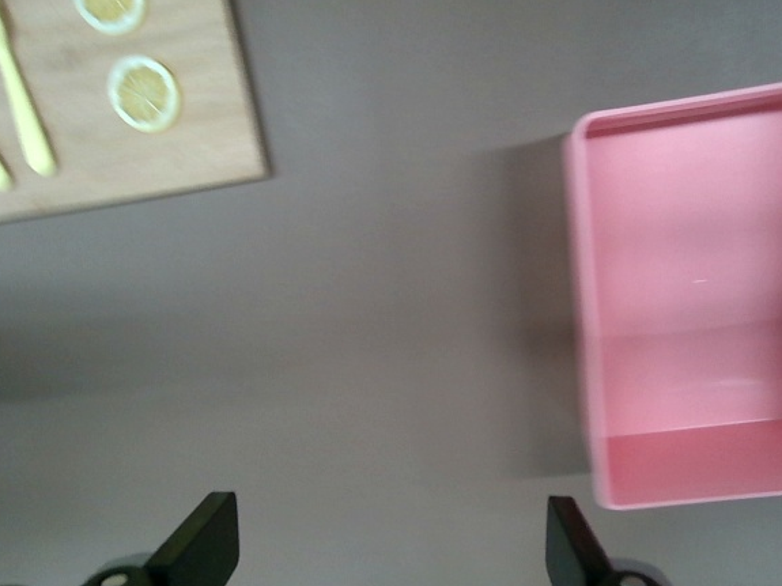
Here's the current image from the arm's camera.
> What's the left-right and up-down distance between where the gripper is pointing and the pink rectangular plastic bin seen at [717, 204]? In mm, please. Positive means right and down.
266, -122
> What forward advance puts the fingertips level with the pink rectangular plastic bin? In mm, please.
312
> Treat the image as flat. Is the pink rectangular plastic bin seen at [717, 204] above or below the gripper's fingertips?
above
